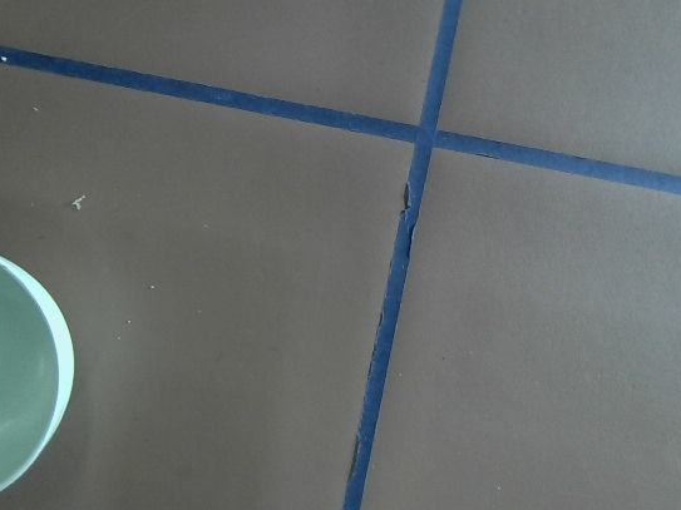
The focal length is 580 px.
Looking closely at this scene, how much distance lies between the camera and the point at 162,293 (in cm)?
33.8

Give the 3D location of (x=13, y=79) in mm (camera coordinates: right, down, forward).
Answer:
(-194, -104, 338)

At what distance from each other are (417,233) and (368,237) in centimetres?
2.8

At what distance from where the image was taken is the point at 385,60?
1.107 ft

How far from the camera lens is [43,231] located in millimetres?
338

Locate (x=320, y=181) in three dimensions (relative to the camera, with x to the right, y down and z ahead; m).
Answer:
(-0.012, -0.043, 0.338)

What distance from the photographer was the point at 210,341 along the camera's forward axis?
1.108ft

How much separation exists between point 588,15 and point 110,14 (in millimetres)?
277

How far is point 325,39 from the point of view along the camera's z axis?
33.7cm

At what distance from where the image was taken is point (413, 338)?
33.8cm

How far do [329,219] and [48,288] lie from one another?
0.171 metres

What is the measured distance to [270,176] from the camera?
33.8 cm

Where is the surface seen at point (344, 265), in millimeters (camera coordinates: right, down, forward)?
(2, 6, 338)

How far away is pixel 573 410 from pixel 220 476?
0.209 m

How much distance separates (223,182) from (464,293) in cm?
15.4

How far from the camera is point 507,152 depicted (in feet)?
1.107

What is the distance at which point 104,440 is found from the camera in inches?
13.29

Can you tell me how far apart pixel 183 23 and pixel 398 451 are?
28.0cm
